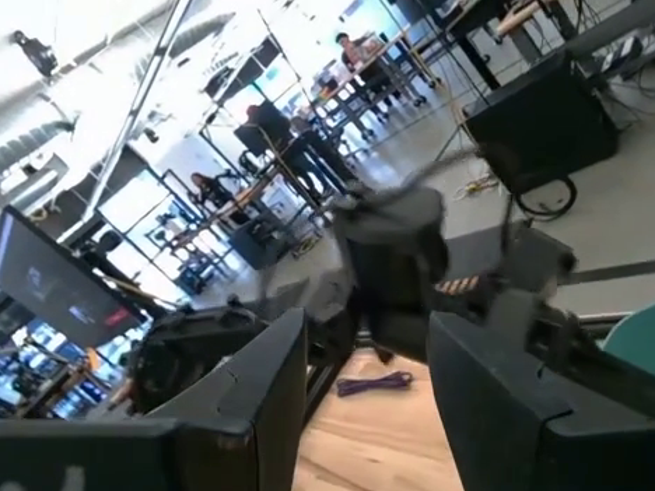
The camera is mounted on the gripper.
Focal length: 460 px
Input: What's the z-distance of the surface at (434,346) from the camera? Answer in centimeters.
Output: It's roughly 10.0 centimeters from the lens.
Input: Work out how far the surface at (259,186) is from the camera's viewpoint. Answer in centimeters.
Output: Depth: 525.6 centimeters.
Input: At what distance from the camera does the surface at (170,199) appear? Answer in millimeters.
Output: I'd say 5190 millimeters.
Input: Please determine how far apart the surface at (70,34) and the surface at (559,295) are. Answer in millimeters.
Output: My estimate is 4340 millimeters.
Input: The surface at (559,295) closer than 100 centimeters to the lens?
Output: no
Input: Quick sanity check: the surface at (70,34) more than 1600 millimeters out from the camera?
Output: yes
